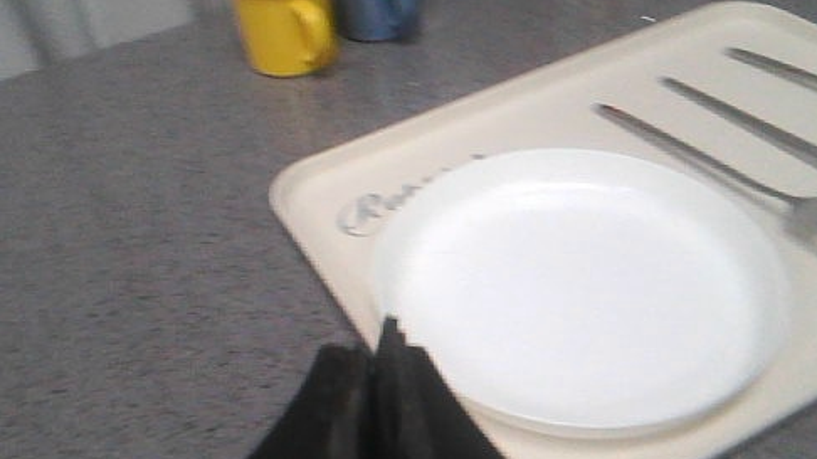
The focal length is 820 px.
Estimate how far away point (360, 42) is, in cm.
63.0
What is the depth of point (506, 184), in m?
0.452
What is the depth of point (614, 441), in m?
0.329
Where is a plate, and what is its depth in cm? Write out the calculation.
Pixel: (585, 291)
Endpoints: (372, 292), (789, 292)
Span in pixels = 789 - 372 = 417 px
Real span ~ 18.3 cm
Depth = focal length * real span / span in pixels = 820 * 18.3 / 417 = 36.0 cm
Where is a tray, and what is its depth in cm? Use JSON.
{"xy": [335, 195], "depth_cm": 47.8}
